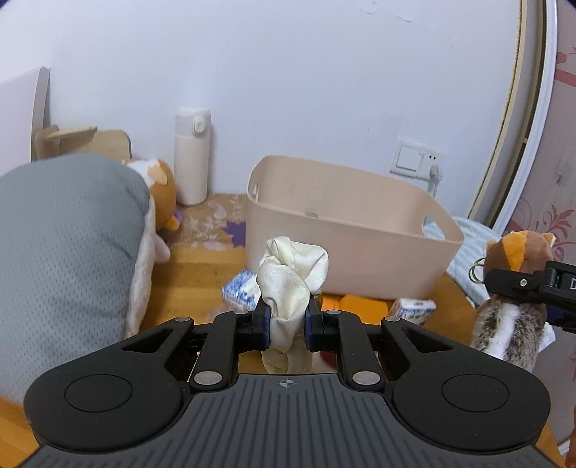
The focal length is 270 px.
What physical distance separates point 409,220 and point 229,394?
48.8 cm

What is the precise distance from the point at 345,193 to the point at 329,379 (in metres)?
0.439

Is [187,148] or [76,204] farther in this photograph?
[187,148]

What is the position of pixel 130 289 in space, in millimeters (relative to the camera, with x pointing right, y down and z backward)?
(-146, 50, -214)

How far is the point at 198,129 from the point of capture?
0.407 m

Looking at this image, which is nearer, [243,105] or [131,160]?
[131,160]

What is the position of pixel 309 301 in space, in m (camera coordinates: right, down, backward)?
(0.009, 0.031, -0.124)

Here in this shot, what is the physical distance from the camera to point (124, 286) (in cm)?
20.5

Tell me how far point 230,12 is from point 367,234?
45.3 cm

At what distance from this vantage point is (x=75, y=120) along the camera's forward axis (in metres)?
0.383

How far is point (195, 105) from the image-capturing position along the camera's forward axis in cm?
44.8

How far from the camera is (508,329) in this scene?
12.9cm

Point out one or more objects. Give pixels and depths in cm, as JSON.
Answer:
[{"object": "white flask", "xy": [193, 158], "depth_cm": 44.1}, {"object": "orange plush", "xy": [162, 187], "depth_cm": 35.9}, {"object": "cream satin scrunchie", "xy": [293, 274], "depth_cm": 12.8}, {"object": "grey cushion", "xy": [65, 259], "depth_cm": 16.5}, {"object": "beige plastic bin", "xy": [360, 245], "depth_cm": 29.0}]

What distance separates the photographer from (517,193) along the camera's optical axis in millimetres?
593

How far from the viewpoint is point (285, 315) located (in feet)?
0.393

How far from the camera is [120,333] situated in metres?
0.183

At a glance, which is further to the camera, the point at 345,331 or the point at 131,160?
the point at 131,160

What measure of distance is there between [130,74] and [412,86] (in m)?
0.596
